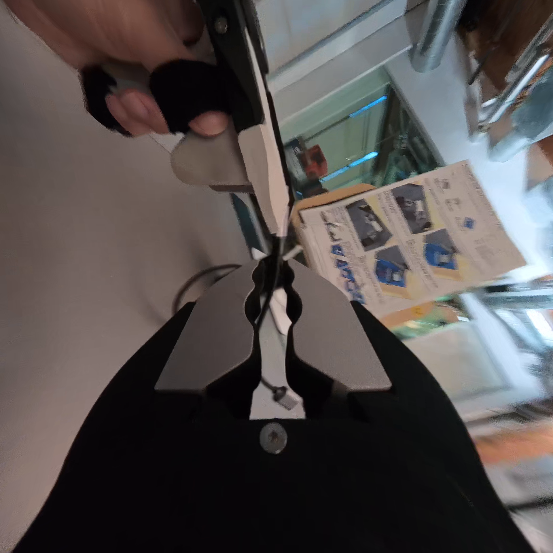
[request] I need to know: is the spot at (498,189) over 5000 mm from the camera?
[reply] No
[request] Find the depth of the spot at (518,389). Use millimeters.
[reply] 3150 mm
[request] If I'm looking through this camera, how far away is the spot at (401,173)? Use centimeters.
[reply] 445.9 cm
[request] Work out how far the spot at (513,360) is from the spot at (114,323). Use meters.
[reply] 4.657 m
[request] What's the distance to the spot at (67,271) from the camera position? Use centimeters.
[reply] 16.5 cm
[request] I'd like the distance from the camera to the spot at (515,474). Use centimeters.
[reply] 344.8 cm
